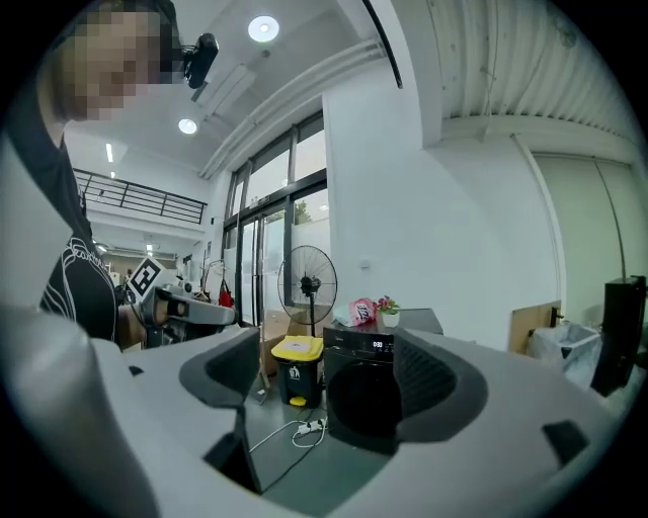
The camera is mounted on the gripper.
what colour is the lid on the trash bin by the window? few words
bright yellow
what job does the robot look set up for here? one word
Laundry
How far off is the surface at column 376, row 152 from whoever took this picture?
about 1.55m
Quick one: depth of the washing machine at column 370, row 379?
about 0.58m
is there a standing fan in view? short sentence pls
Yes, there's a black standing fan near the windows.
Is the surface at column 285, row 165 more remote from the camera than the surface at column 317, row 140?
yes
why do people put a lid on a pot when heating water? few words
so it boils faster
